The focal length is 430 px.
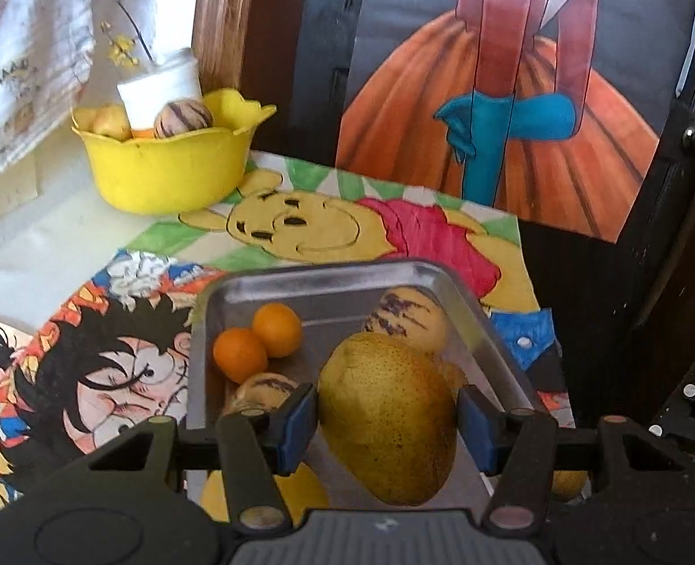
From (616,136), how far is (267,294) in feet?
2.283

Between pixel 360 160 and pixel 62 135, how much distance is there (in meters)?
0.518

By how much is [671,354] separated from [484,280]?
0.594m

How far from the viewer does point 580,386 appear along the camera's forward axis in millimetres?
982

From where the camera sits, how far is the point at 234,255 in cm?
36.3

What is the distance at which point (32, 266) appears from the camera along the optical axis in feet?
1.016

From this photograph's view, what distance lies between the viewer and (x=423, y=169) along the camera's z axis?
0.746 metres

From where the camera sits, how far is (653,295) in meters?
0.764

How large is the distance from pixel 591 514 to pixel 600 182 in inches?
32.00

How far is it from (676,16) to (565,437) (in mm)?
841

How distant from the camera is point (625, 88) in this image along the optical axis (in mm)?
584

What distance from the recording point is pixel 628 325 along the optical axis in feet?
2.786

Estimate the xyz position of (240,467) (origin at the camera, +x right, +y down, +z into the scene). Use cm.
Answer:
(-2.1, 3.5, 7.4)

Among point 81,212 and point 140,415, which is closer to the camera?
point 140,415

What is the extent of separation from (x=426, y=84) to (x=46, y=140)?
0.579 m

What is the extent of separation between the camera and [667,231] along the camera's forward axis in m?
0.709

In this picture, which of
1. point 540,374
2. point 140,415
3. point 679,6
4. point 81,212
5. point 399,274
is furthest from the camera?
point 679,6

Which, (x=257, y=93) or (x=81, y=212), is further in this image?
(x=257, y=93)

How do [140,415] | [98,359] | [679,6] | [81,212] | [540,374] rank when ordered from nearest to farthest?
[140,415], [98,359], [540,374], [81,212], [679,6]

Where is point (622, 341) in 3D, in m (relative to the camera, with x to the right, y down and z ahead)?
(0.670, 0.145, 0.878)

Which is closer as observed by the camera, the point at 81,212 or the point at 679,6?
the point at 81,212

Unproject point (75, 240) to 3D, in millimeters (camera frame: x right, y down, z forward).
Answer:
(-266, -41, 351)

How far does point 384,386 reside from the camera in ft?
0.375
